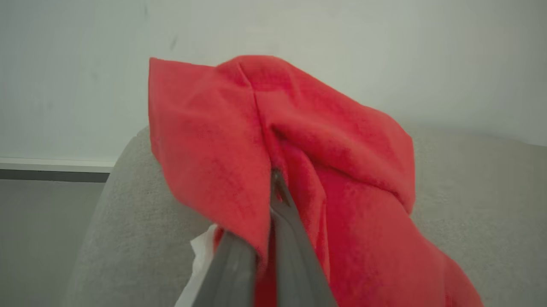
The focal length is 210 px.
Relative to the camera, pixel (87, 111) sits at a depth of 33.0 centimeters.
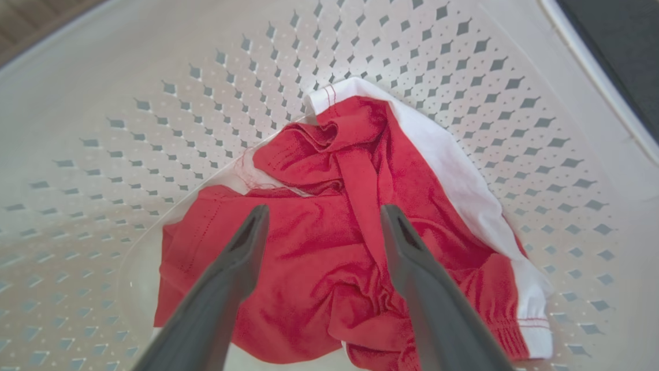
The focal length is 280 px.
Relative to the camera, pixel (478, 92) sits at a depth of 15.8 centimeters.
